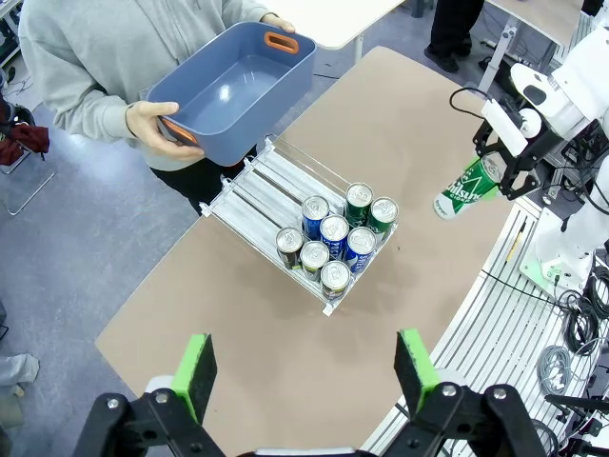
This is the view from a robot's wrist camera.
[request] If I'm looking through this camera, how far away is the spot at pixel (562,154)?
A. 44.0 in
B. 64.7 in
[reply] B
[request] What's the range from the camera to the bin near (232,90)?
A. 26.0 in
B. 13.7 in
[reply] A
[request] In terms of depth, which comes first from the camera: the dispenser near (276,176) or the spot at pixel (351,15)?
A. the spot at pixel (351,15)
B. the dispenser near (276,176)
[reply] B
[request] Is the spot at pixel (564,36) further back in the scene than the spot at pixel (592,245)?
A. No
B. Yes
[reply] B
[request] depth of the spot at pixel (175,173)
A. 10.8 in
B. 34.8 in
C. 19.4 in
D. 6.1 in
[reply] B
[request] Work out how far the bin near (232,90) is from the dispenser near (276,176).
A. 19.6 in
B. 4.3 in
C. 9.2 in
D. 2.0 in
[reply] C
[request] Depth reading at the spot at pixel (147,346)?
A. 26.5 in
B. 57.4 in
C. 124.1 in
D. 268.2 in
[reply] A
